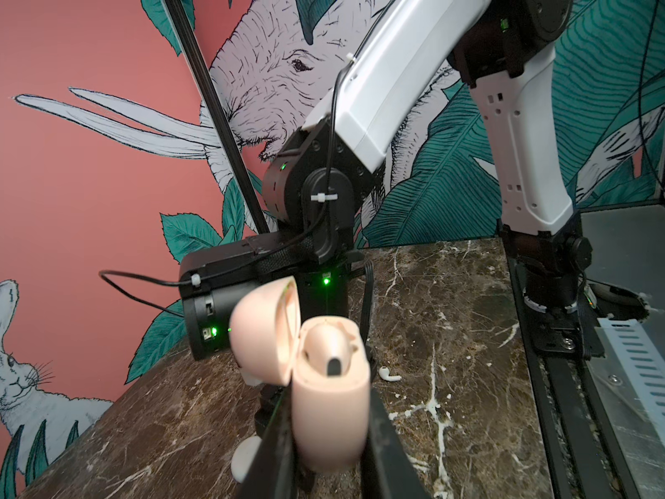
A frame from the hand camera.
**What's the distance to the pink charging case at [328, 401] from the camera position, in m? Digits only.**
0.066

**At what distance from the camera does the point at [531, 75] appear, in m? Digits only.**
0.260

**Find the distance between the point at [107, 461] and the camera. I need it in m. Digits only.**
0.445

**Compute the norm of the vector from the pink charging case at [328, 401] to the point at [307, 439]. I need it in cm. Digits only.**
1.1

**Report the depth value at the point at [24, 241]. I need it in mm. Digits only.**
493

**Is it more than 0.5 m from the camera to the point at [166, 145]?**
Yes.

